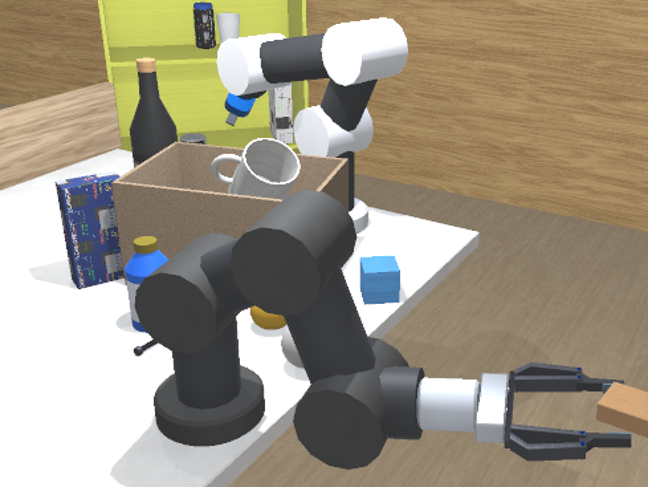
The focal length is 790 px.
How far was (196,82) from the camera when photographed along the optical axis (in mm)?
2872

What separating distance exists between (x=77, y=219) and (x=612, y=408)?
0.82 meters

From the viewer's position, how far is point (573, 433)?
28.99 inches

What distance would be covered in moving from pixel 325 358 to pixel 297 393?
0.702 ft

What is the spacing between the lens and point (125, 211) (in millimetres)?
1212

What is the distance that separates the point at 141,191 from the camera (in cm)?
118.9

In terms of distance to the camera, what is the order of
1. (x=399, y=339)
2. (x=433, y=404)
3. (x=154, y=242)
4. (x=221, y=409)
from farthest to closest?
1. (x=399, y=339)
2. (x=154, y=242)
3. (x=221, y=409)
4. (x=433, y=404)

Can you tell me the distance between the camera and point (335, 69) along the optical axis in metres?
1.26

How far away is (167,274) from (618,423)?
479 mm

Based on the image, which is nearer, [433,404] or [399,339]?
[433,404]

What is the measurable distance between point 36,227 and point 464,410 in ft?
3.17

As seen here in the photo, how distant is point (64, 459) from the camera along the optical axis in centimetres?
90.7

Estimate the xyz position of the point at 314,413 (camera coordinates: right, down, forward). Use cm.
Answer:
(-0.9, 16.9, 80.0)

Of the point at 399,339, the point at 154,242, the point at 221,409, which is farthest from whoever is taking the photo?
the point at 399,339

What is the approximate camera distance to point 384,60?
1246 mm

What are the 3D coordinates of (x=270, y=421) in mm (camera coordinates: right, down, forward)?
(-62, 210, 954)

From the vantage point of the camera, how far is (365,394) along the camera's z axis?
78.3 cm

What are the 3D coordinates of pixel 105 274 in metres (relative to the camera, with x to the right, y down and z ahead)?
(-0.335, 0.047, 1.273)

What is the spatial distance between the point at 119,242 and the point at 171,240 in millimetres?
86

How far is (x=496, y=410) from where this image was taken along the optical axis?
77.6 centimetres

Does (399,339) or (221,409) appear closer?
(221,409)

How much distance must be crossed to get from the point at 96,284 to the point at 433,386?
0.66 meters
